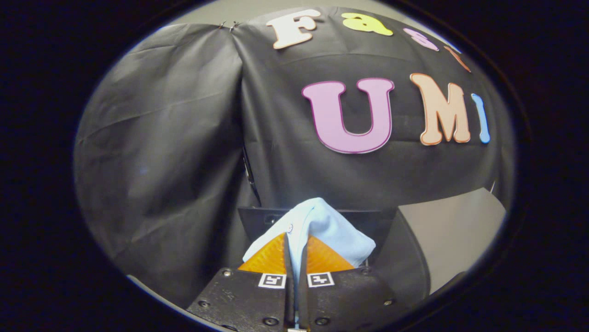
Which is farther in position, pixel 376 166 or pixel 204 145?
pixel 376 166

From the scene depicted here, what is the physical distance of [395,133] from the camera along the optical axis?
0.42 metres

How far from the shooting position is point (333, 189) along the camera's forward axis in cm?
59.1

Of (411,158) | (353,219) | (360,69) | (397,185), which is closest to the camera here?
(353,219)

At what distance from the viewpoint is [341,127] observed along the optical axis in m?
0.48

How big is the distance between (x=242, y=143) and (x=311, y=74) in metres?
0.39

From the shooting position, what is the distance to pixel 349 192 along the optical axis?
0.57m

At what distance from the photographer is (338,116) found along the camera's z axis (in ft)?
1.52

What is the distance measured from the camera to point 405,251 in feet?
0.62

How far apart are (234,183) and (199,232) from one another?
24.4cm

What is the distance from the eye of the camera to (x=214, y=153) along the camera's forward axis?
430mm

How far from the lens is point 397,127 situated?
1.325 feet

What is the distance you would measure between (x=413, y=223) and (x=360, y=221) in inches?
4.73

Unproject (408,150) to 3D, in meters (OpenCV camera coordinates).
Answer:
(0.386, -0.087, 0.424)

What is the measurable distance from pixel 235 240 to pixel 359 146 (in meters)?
0.62

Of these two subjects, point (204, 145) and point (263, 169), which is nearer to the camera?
point (204, 145)

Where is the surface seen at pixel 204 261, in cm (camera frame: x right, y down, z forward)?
(-31.8, 34.7, 34.4)

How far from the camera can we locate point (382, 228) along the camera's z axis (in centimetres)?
57.8

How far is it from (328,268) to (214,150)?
481 mm

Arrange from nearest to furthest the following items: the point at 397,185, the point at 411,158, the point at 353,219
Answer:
the point at 353,219
the point at 411,158
the point at 397,185

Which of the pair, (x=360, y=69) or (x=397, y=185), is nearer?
(x=360, y=69)

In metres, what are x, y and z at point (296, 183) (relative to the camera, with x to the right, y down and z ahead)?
(-0.011, 0.053, 0.628)

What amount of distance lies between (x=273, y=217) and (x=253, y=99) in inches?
18.53
